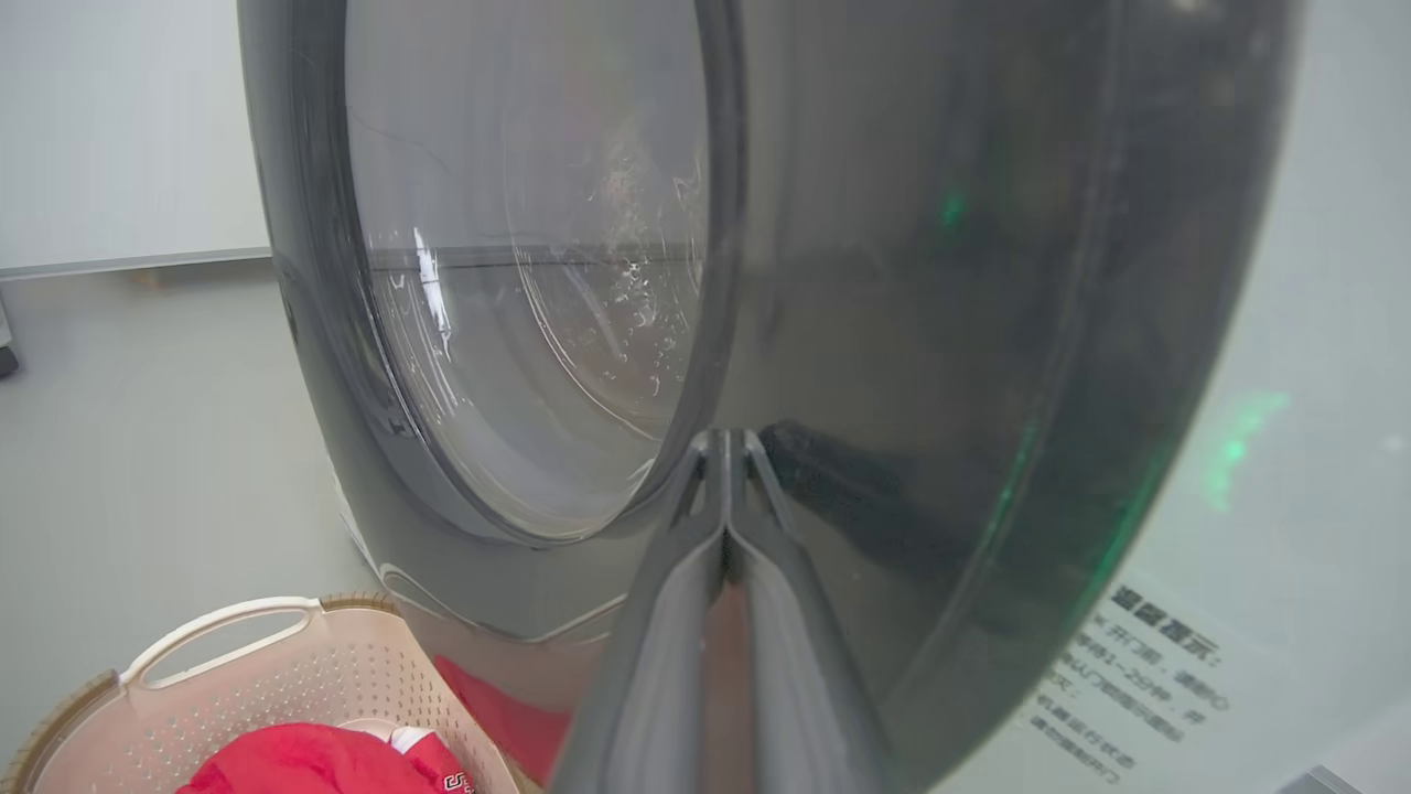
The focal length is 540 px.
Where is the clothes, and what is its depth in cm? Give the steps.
Position in the image: (319, 761)
Edge pixels: (211, 756), (456, 756)
Apparent size = 456 - 211 = 245 px
Actual size ≈ 15.6 cm
Distance = focal length × actual size / apparent size = 540 × 15.6 / 245 = 34.4 cm
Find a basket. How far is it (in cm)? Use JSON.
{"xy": [221, 629], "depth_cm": 34.7}
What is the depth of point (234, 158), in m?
0.865
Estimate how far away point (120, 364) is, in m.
0.721
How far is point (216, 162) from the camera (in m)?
0.852
